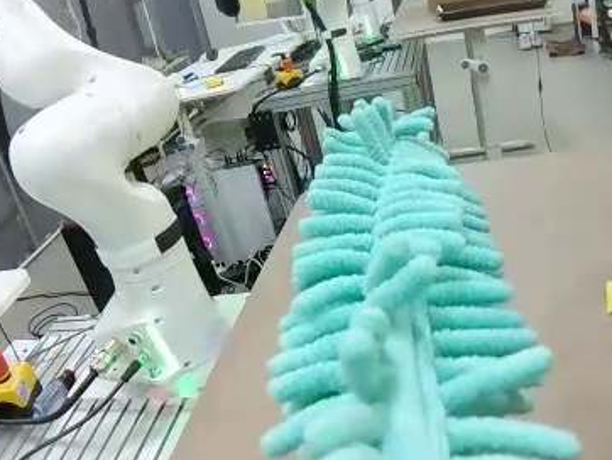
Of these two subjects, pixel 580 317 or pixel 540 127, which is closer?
pixel 580 317

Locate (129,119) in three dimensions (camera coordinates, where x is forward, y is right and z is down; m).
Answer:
(0.717, -0.218, -0.135)

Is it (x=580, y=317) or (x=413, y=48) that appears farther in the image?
(x=413, y=48)

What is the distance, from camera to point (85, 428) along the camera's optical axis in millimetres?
769

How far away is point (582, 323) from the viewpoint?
492 mm

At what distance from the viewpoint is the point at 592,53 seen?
4.460 metres

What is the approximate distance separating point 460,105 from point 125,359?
326.4 cm

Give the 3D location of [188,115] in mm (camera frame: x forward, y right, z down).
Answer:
(2398, -479, -458)

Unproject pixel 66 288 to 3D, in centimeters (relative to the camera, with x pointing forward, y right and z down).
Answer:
(294.6, -123.0, 28.7)

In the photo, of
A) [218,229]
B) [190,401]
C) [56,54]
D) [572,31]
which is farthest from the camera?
[572,31]

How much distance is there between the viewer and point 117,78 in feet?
2.413

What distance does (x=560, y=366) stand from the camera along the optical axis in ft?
1.493

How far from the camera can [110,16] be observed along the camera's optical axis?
4.566 meters

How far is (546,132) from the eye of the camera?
3166mm

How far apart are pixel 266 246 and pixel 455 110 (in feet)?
5.657

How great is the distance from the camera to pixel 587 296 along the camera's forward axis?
52.2 centimetres

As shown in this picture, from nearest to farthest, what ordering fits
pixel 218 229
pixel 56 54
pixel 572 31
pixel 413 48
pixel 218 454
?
pixel 218 454 < pixel 56 54 < pixel 413 48 < pixel 218 229 < pixel 572 31

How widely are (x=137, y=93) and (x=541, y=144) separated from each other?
272.7 cm

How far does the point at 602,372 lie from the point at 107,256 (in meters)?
0.600

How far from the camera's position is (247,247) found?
257.5cm

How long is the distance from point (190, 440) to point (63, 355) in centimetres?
54.4

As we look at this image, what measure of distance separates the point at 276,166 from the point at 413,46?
0.732 m

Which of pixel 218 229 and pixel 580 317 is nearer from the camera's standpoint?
pixel 580 317
